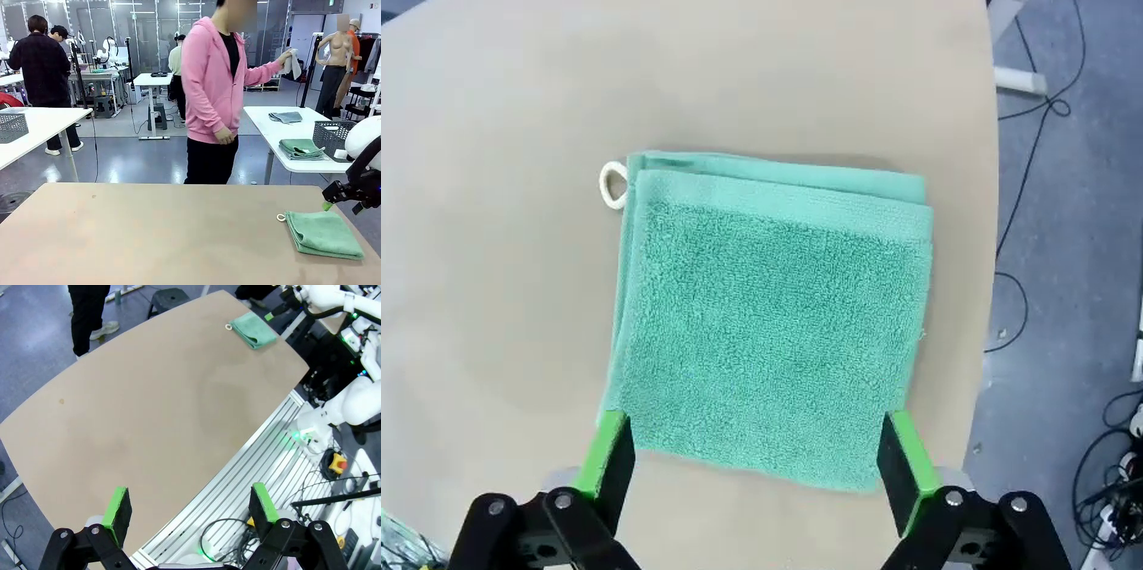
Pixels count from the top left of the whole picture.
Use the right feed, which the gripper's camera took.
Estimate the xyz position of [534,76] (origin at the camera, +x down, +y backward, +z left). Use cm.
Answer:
(-15.6, -27.3, 16.8)

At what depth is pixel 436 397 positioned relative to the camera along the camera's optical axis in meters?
0.31

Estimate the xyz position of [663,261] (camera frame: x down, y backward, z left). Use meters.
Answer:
(-0.013, -0.239, 0.054)

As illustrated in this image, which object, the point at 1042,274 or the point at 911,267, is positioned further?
the point at 1042,274

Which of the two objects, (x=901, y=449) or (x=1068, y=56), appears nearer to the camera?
(x=901, y=449)

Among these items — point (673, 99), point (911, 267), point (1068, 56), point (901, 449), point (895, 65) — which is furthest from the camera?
point (1068, 56)

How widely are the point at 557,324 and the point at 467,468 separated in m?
0.19

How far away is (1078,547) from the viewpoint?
1.06 metres

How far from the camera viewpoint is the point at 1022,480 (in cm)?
108.7

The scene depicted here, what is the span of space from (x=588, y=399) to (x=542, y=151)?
0.18 metres

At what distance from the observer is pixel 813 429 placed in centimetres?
23.2

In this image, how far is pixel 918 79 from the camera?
234mm

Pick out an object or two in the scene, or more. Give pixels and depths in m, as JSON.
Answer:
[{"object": "towel", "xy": [778, 327], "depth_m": 0.231}]

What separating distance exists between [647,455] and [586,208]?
17.1 cm

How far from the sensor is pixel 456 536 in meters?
0.33

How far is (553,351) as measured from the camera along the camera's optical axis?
287 millimetres

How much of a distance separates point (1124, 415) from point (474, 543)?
1.57 m

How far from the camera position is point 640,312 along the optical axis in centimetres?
24.2
